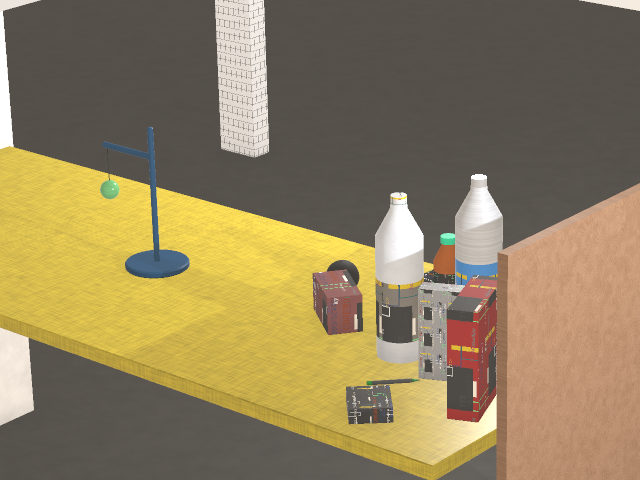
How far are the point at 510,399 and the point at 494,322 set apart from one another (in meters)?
0.360

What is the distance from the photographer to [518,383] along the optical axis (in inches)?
136.93

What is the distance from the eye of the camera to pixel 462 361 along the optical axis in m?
3.744

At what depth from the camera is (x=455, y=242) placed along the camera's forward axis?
4.068 m

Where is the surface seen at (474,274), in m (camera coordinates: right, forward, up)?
(0.285, 4.050, -0.064)

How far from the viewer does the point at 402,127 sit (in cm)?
759.9

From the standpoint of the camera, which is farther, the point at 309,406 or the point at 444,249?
the point at 444,249

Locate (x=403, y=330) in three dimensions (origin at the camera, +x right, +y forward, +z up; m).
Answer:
(0.152, 3.994, -0.164)

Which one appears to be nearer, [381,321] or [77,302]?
[381,321]

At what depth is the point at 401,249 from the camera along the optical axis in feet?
12.919

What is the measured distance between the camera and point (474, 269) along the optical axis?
404.7 centimetres

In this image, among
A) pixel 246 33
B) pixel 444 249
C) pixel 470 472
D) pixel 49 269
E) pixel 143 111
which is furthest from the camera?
pixel 143 111

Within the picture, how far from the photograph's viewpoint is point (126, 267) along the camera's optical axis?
4.472 meters

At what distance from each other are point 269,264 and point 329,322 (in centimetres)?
39.3

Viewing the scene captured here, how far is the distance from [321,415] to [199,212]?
1.077 meters

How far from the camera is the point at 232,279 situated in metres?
4.424

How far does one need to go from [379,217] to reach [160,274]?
2.389 m
